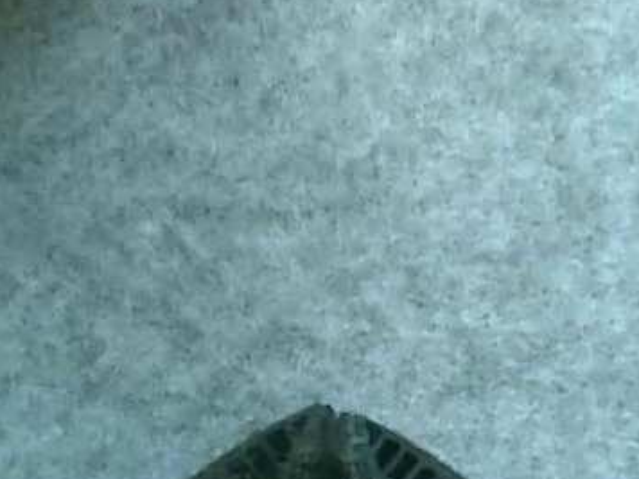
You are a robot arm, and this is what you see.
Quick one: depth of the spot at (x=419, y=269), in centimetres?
14.1
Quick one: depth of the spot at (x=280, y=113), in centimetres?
15.0
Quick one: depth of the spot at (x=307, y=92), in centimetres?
15.0
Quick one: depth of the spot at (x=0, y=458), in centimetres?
14.2
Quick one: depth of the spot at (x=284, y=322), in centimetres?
14.1
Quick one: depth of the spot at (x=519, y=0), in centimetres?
15.0
